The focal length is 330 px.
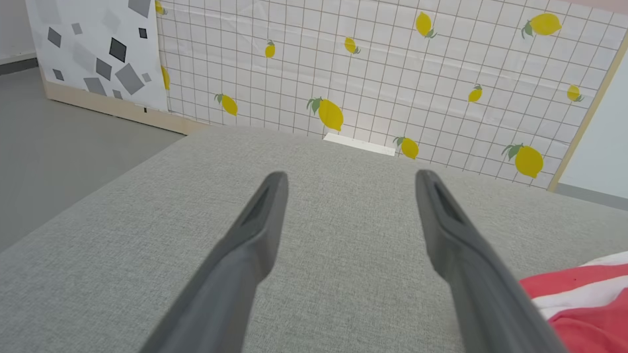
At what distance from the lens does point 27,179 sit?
0.900 meters

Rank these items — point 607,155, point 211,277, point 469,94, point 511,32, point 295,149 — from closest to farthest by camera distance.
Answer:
point 211,277
point 295,149
point 511,32
point 469,94
point 607,155

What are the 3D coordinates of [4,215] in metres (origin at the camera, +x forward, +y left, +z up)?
(0.787, 0.726, -0.093)

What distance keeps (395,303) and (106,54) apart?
1.240 m

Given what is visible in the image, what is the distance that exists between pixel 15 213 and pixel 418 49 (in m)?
1.065

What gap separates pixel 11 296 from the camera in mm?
238

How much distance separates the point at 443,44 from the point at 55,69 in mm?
1335

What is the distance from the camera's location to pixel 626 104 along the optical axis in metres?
0.815

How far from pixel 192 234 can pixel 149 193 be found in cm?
8.6

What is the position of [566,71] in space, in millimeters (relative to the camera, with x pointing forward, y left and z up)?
(724, -620, 258)

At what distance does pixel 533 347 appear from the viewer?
0.052 metres

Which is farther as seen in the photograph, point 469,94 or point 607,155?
point 607,155

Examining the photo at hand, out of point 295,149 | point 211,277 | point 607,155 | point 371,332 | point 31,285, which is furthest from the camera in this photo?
point 607,155

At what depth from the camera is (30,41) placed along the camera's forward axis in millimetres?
1494

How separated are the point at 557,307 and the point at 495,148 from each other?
74.6 centimetres

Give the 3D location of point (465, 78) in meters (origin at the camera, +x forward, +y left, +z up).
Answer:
(0.801, -0.396, 0.258)

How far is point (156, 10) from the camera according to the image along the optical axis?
3.120 feet

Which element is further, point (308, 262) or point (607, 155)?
point (607, 155)

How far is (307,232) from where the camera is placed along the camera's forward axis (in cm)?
29.7

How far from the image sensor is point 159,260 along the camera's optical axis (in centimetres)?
26.6

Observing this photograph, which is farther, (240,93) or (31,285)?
(240,93)

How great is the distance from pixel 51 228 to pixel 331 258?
25.2 cm

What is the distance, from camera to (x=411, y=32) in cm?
78.7
